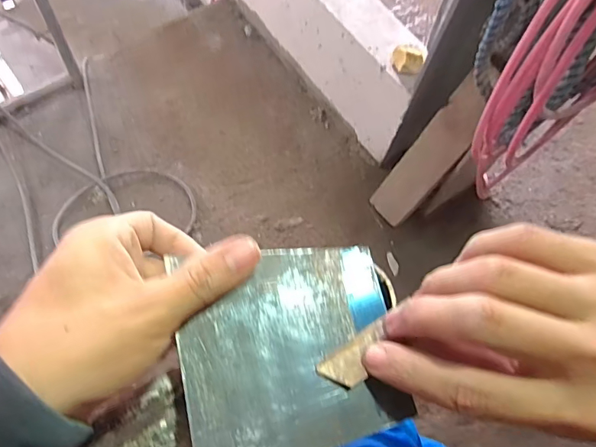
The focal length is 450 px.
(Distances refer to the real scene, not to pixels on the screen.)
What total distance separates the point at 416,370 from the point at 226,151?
5.100ft

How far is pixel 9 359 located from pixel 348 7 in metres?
1.537

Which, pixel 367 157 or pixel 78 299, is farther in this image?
pixel 367 157

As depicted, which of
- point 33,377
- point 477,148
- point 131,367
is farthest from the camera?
point 477,148

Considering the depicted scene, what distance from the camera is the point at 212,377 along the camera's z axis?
18.8 cm

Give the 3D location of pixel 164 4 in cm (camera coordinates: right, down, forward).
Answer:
(-60.4, -95.6, 211.9)

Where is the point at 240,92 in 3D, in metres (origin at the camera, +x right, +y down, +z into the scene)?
(-0.229, -0.487, 1.798)

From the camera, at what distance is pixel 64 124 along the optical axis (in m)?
1.639

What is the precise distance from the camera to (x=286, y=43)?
70.02 inches

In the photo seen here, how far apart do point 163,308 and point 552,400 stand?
148 mm

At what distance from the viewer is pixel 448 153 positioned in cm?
138.5

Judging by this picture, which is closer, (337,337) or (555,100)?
(337,337)

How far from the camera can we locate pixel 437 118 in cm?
135.5

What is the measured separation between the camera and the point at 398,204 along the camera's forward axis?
5.043 feet

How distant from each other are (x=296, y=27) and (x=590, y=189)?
1177 mm

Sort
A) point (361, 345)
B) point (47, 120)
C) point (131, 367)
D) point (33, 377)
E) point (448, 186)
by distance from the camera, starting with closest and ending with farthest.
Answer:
point (33, 377), point (131, 367), point (361, 345), point (448, 186), point (47, 120)

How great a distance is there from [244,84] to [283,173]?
1.389ft

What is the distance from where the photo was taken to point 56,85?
165.7 centimetres

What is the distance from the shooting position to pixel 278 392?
190 millimetres

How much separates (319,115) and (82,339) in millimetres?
1673

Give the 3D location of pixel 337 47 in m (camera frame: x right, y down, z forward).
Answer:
(0.117, -0.547, 1.544)

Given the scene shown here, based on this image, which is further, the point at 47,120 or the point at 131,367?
the point at 47,120

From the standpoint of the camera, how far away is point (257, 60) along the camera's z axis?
1.868 m
